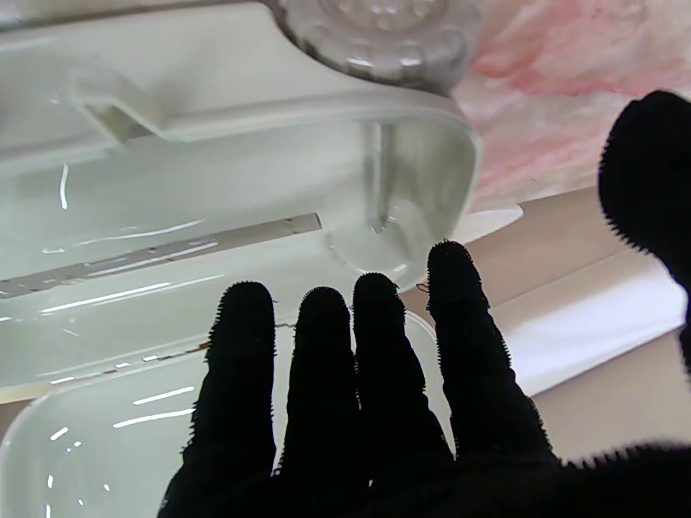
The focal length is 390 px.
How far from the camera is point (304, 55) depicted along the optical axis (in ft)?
0.339

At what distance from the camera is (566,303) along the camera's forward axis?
321mm

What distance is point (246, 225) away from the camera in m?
0.266

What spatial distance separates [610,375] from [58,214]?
40.6 centimetres

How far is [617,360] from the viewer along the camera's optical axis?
0.321 m

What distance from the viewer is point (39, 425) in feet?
0.883

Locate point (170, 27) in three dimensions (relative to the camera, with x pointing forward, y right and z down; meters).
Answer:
(0.099, -0.042, -0.055)

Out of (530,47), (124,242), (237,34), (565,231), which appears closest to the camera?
(237,34)

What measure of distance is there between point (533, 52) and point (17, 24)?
19.3 cm

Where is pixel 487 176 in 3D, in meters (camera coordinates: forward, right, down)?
(0.284, 0.107, -0.062)

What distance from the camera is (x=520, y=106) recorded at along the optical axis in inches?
8.39

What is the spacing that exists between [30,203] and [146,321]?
11.0 centimetres

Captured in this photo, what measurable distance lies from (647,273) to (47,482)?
0.474m

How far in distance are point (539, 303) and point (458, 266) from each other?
25.7 cm

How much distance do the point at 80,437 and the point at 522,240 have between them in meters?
0.368

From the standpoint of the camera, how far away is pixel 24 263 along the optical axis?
25.4 cm

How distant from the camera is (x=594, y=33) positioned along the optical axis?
17.2 centimetres

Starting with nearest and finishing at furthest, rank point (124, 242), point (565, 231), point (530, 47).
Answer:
1. point (530, 47)
2. point (124, 242)
3. point (565, 231)

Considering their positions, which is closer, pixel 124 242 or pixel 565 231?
pixel 124 242

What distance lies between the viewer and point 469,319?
0.097 metres

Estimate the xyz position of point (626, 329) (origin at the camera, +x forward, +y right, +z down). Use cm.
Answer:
(32.0, 24.8, 6.3)

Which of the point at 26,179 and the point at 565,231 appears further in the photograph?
the point at 565,231
